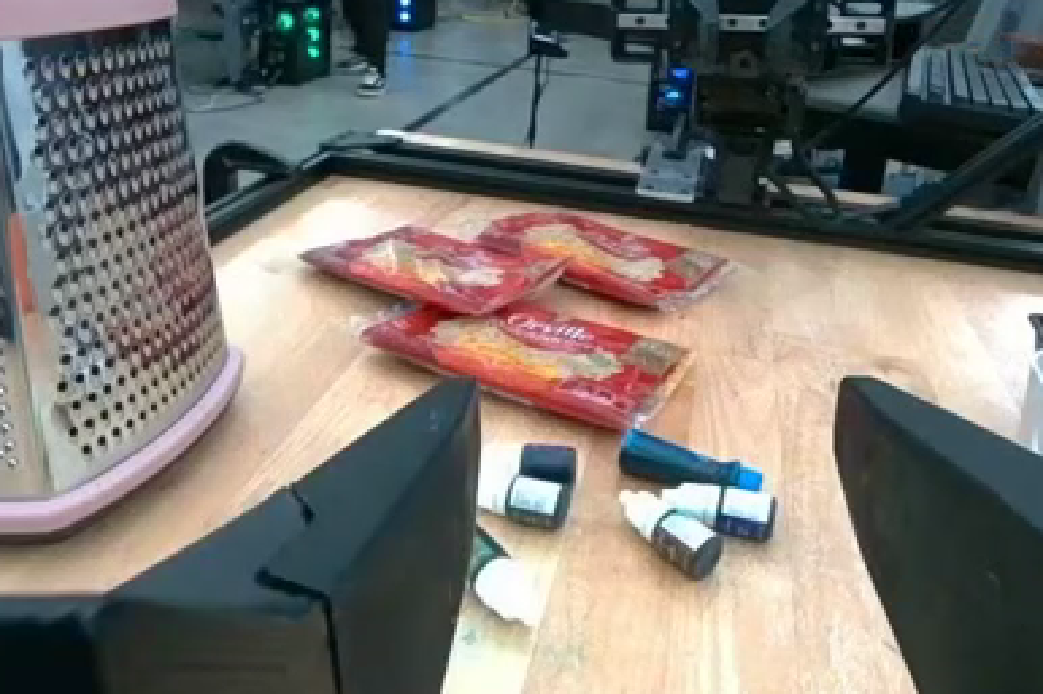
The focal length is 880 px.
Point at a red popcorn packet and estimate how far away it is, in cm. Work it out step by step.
Position in the image: (630, 268)
Endpoints: (489, 225), (710, 290)
Apparent span = sqrt((710 - 489)^2 + (290 - 225)^2) = 230 px
Real span ≈ 16.9 cm
Depth = focal length * real span / apparent span = 880 * 16.9 / 230 = 64.7 cm
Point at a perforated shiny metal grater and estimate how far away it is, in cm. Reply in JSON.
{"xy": [41, 368], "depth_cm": 31.1}
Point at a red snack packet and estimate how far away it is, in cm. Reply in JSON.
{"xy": [425, 268], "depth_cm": 56.1}
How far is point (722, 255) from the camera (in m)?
0.700
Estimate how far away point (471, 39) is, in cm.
527.2
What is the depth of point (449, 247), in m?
0.609
